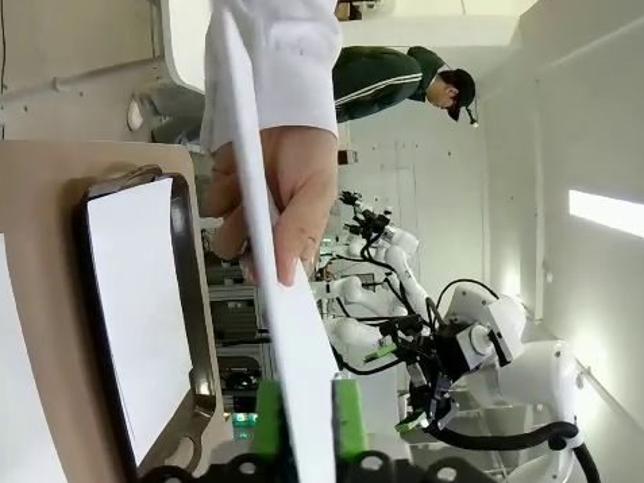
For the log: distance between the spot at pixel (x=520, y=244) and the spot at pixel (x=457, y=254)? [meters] 0.92
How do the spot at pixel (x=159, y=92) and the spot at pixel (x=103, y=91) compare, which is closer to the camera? spot at pixel (x=103, y=91)
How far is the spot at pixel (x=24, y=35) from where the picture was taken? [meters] 1.42
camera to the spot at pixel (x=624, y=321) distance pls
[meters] 2.23
